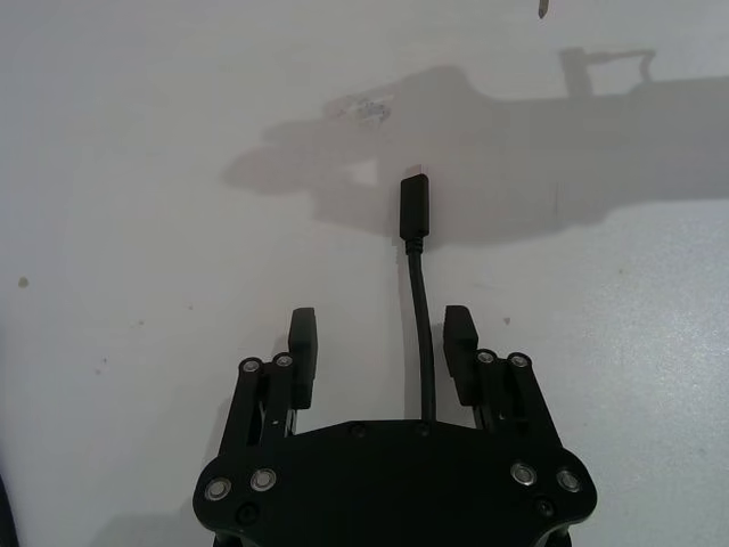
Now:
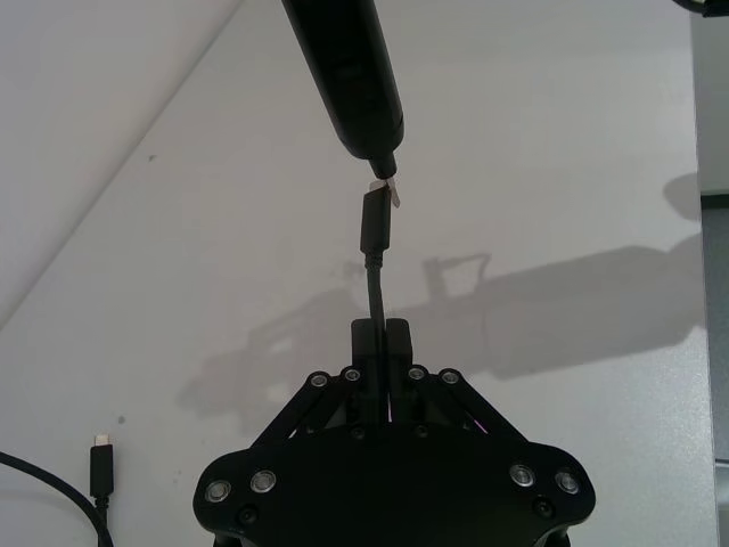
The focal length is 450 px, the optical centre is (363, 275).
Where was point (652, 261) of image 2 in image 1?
out of view
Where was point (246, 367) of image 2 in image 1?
[210, 219]
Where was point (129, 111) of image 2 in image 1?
out of view
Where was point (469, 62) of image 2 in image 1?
out of view
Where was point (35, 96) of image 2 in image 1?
out of view
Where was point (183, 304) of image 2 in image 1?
[125, 127]
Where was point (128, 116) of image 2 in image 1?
out of view
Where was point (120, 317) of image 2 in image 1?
[29, 132]
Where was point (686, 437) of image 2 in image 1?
out of view
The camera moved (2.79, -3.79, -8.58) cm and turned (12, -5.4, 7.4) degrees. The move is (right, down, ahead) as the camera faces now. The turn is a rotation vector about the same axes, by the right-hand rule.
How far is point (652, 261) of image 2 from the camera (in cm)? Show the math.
Same point in image 1: out of view, so can't triangulate
Depth by eye ~ 31.1 cm
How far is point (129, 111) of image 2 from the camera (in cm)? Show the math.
Same point in image 1: out of view, so can't triangulate
Depth by eye ~ 54.6 cm
